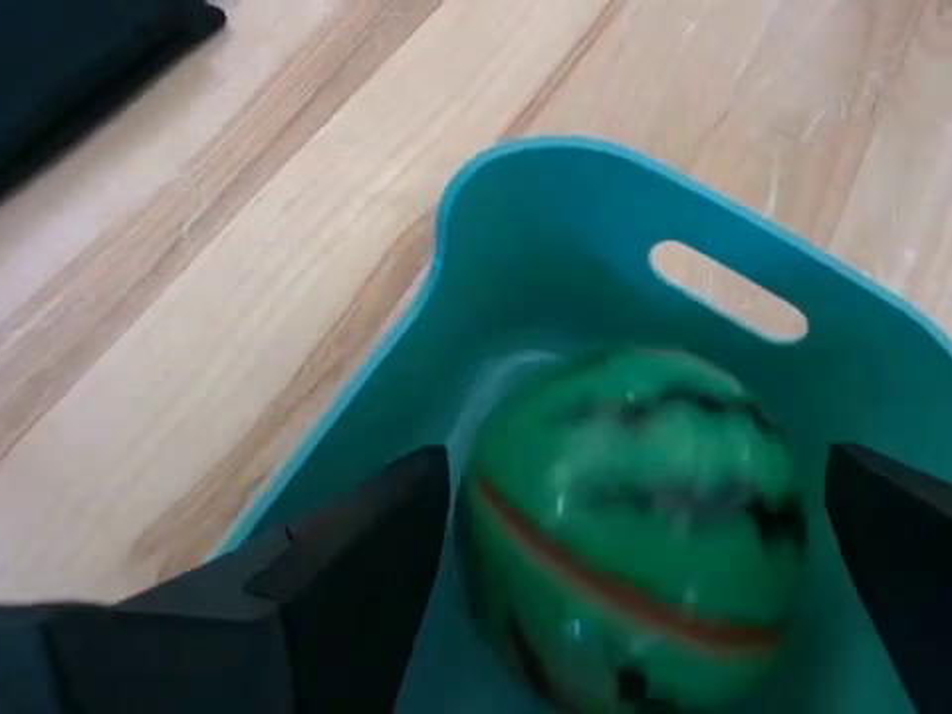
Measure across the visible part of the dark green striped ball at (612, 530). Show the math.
Physical size ~ 5.6 cm
Edges: (461, 530), (806, 530)
Size in the image = 806 - 461 = 345 px
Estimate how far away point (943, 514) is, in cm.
7.7
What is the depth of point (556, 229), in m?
0.128
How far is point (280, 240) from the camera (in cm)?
16.3
